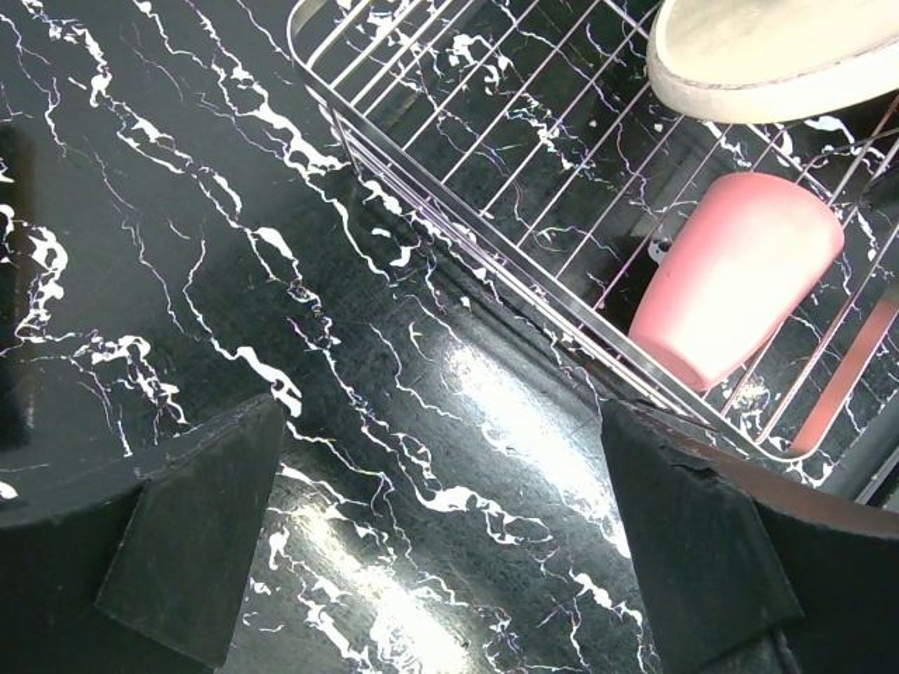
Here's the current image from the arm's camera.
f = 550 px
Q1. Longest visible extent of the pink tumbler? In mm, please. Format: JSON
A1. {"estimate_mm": 113}

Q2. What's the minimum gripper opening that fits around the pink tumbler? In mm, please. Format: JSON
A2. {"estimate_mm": 70}

